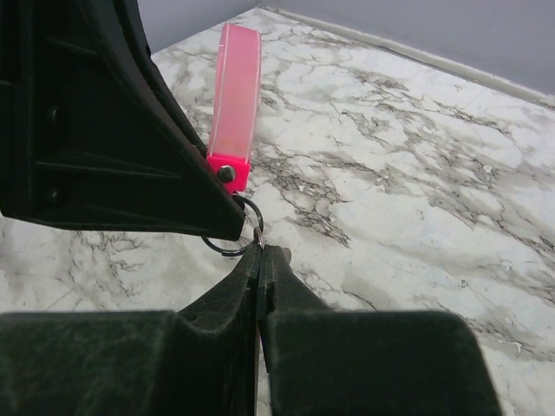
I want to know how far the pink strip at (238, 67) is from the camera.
That's 15.1 centimetres.
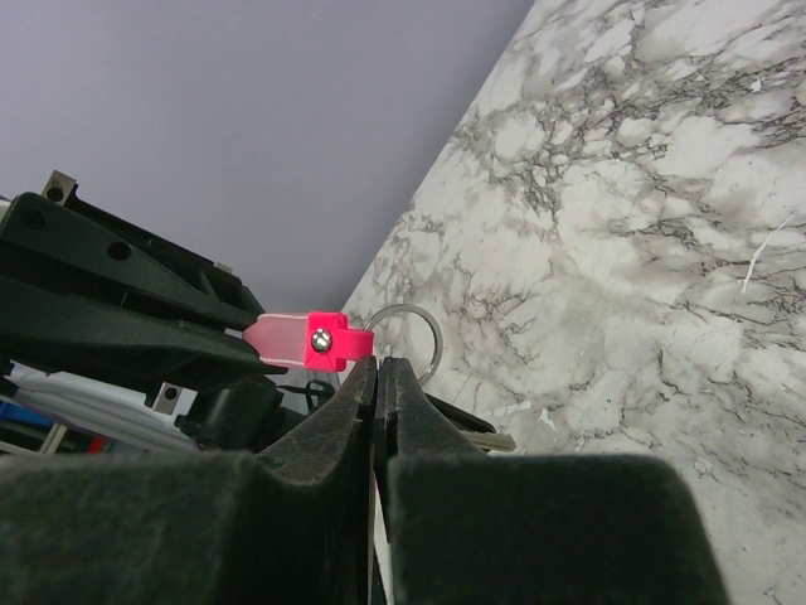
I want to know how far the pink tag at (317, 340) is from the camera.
That's 16.9 centimetres.
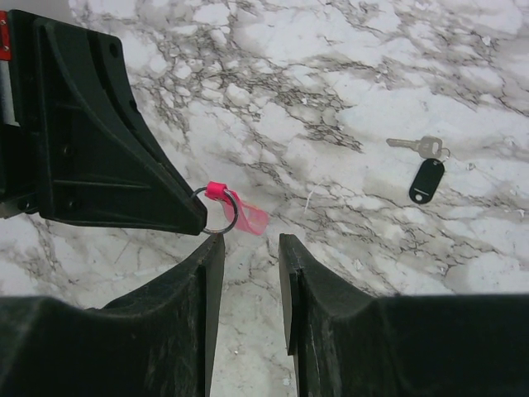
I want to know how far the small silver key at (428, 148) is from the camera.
That's 32.4 centimetres.
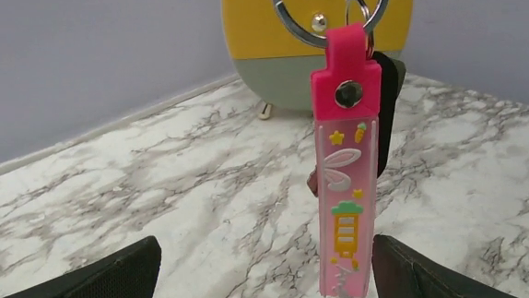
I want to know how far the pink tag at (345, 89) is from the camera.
That's 9.5 centimetres.
